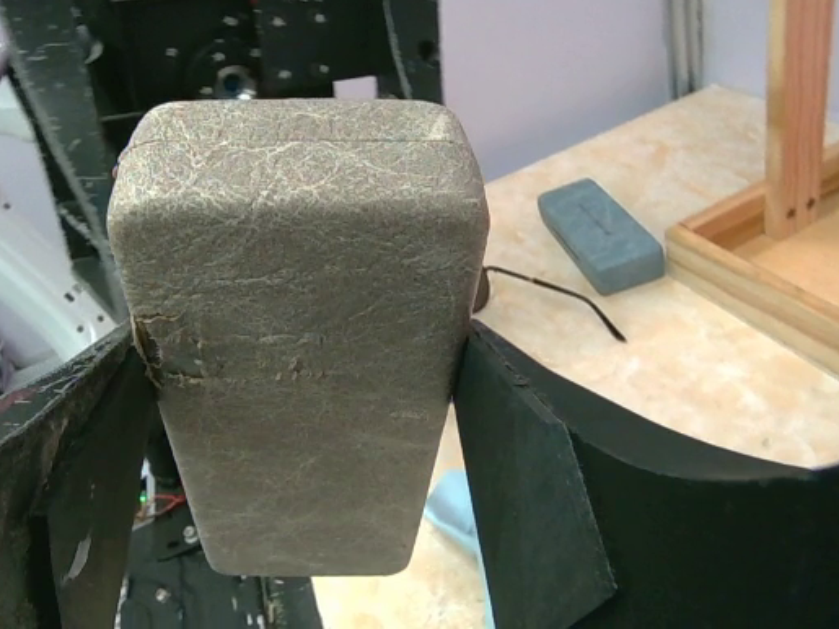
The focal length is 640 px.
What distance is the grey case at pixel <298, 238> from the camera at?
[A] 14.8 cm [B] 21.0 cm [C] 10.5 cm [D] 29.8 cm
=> [C] 10.5 cm
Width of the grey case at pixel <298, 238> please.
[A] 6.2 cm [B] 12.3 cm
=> [A] 6.2 cm
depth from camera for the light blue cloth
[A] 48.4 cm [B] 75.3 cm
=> [A] 48.4 cm
